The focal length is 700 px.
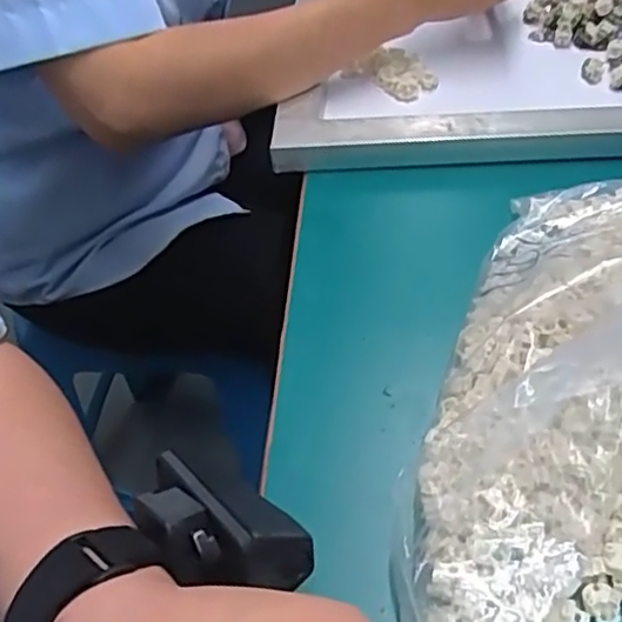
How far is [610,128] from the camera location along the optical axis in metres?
0.430

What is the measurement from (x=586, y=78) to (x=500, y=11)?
4.54 inches

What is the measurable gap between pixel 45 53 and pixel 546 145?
0.312 meters

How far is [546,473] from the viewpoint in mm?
266

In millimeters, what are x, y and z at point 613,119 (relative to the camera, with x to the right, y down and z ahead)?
(195, -122, 433)

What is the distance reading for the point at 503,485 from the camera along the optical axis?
0.865 feet

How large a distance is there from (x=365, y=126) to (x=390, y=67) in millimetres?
94

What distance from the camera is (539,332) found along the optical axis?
0.313m

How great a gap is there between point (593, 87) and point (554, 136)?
0.364ft

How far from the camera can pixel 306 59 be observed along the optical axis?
1.550 ft

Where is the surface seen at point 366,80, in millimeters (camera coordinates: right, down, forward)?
(45, -177, 540)

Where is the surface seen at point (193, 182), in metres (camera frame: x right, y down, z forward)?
(-0.110, -0.124, 0.695)

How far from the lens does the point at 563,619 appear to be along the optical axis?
242mm

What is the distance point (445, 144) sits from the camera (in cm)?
44.8

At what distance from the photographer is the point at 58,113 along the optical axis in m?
0.586

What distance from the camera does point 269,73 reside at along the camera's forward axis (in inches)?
18.64

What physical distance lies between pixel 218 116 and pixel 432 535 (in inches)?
13.04
